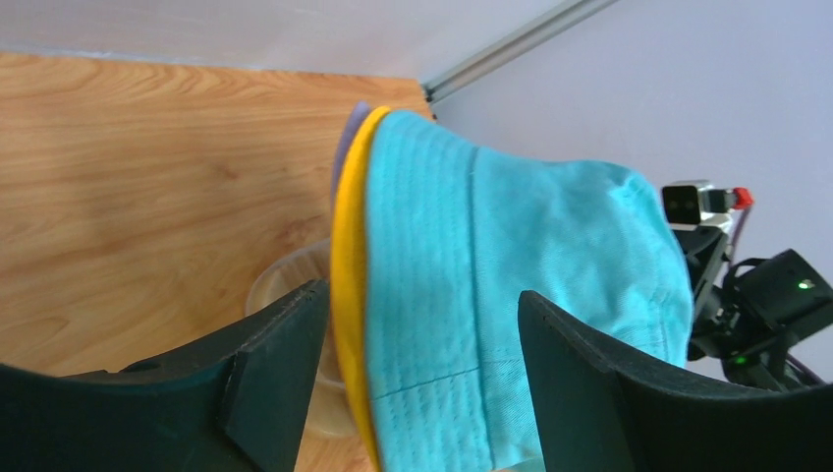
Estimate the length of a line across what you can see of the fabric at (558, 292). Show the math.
Physical span ≈ 14.2 cm
Endpoints: (368, 292), (690, 292)
Apparent span = 690 - 368 = 322 px
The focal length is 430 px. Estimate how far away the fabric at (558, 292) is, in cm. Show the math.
Depth = focal length · physical span / apparent span = 430 · 14.2 / 322 = 19.0 cm
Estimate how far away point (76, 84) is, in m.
0.256
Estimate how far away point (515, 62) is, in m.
0.666
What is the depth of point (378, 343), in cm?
16.4
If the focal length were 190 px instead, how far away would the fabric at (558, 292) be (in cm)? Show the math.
Depth = focal length · physical span / apparent span = 190 · 14.2 / 322 = 8.4 cm
